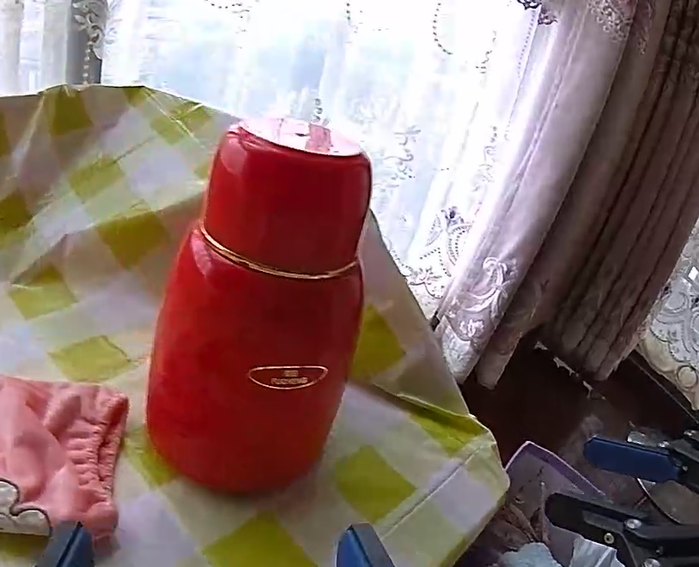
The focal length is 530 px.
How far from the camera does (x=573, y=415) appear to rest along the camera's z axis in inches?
69.45

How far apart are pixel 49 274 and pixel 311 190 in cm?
34.5

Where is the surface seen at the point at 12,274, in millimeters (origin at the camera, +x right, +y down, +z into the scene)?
(-335, -21, 459)

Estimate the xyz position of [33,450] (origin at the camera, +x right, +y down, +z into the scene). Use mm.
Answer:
(-198, 102, 280)

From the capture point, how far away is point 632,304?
5.470 feet

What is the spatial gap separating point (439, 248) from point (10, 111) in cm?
109.3

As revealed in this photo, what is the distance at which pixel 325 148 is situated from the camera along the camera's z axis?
274mm

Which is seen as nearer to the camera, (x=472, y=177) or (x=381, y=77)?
(x=381, y=77)

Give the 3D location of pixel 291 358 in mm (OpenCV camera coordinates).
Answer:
(-32, 41, 288)

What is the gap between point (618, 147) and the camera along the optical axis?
1.15 m

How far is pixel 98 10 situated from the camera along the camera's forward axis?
1.926ft

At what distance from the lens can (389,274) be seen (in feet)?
1.58

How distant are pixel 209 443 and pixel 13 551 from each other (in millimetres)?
144

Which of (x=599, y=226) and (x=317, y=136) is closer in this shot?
(x=317, y=136)

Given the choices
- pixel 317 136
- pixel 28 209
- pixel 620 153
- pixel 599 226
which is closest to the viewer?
pixel 317 136

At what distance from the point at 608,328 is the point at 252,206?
5.888 feet

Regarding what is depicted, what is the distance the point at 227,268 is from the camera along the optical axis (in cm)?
27.3

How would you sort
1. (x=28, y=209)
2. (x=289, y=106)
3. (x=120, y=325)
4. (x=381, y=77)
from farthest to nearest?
(x=381, y=77)
(x=289, y=106)
(x=28, y=209)
(x=120, y=325)

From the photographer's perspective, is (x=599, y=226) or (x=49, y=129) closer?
(x=49, y=129)

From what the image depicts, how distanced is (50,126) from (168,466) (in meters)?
0.43

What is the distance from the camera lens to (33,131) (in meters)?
0.51

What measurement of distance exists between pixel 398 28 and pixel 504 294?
683mm

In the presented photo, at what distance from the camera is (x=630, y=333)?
170.5 centimetres
